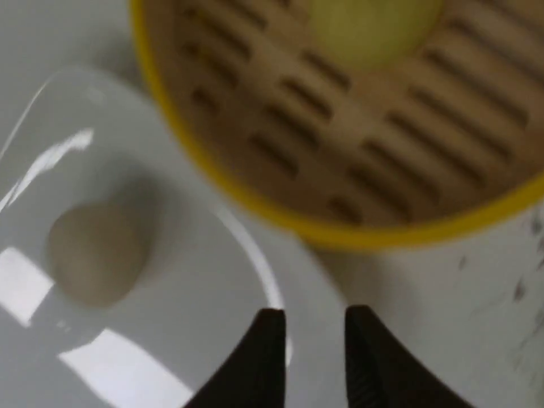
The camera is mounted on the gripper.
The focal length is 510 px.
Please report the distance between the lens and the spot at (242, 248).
27.0cm

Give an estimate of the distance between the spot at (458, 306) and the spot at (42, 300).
23.9cm

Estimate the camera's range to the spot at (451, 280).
24.8cm

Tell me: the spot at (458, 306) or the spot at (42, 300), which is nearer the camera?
The spot at (458, 306)

